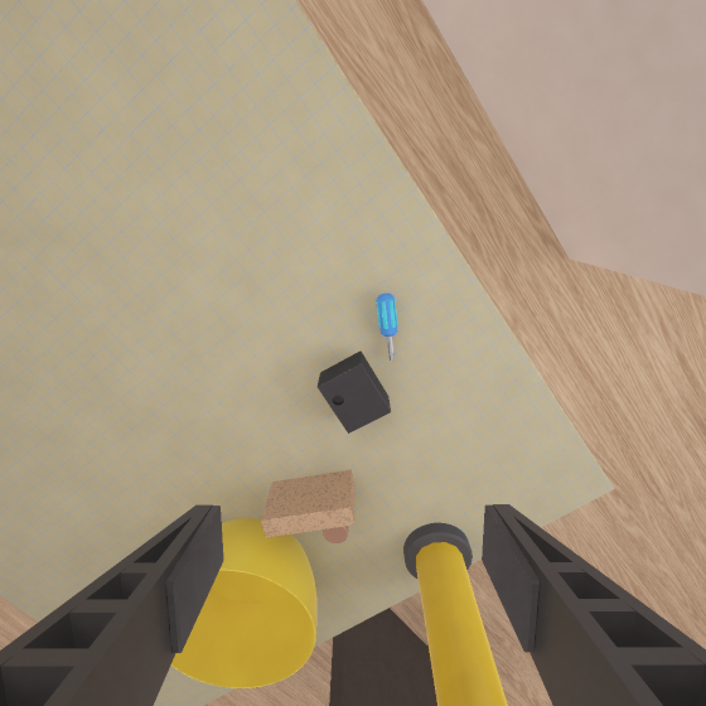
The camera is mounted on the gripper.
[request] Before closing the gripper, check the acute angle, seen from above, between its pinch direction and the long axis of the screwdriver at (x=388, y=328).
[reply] 82 deg
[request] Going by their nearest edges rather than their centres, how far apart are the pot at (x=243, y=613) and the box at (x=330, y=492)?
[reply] 0.02 metres
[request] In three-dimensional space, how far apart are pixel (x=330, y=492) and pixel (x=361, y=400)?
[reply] 0.13 metres
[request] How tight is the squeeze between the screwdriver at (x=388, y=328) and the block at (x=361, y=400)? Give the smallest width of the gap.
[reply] 0.02 metres
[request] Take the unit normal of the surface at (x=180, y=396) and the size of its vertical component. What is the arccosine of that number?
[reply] 0 deg
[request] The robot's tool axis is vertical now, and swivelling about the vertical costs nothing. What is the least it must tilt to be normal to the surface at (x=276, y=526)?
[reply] 1 deg
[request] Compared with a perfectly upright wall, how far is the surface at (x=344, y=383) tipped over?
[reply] 90 deg
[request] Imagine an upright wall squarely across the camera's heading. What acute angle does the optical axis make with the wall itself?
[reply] 20 deg
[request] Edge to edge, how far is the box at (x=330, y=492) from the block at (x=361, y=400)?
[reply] 0.08 metres
